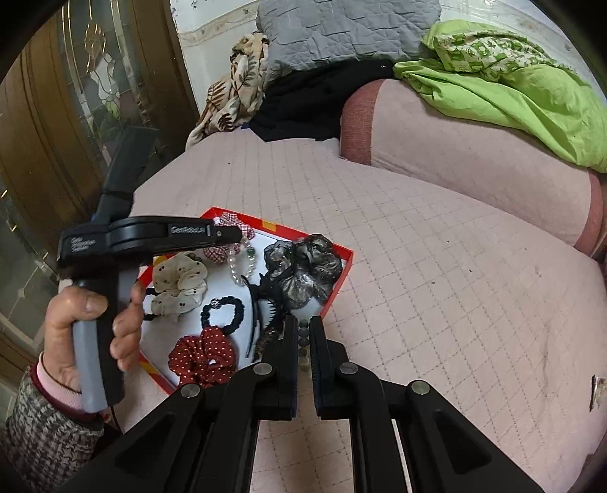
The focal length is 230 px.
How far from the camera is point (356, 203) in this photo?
40.1cm

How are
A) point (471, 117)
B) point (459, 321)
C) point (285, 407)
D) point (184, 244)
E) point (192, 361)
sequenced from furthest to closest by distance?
point (471, 117) → point (459, 321) → point (192, 361) → point (184, 244) → point (285, 407)

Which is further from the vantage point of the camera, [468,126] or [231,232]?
[468,126]

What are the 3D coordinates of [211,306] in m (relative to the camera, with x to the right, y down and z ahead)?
(-0.111, 0.057, 0.277)

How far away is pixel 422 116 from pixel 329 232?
1.154 ft

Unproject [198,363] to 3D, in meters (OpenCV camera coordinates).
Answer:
(-0.110, 0.110, 0.218)

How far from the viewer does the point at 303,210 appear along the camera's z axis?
1.323ft

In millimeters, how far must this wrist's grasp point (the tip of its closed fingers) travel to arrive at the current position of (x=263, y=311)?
147

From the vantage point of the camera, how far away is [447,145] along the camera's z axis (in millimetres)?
382

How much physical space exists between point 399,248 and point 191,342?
30.6cm

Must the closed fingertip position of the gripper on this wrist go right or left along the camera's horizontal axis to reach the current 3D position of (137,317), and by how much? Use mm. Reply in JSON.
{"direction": "left", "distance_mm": 122}

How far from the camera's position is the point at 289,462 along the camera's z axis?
16.3cm

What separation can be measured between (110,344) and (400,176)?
1.809 feet

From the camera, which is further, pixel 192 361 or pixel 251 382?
pixel 192 361

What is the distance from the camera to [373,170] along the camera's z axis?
48.4 cm

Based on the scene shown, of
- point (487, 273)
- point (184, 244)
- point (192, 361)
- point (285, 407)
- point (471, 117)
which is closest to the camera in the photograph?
point (285, 407)

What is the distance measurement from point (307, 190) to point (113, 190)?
0.372 metres

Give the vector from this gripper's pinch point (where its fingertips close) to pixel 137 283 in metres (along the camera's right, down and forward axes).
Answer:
(-0.122, -0.020, 0.014)

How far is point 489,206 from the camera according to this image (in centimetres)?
37.5

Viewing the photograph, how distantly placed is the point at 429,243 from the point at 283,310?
0.801 ft

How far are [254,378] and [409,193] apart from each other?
1.462ft

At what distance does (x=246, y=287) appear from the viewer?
0.294 m

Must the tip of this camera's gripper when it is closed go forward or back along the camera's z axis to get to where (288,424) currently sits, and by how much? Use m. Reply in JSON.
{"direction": "forward", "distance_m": 0.062}

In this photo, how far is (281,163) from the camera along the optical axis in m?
0.519

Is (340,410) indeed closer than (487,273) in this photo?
Yes

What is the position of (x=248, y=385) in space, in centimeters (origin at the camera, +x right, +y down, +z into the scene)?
(-1.7, 4.0, 6.7)

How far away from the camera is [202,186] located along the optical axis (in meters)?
0.507
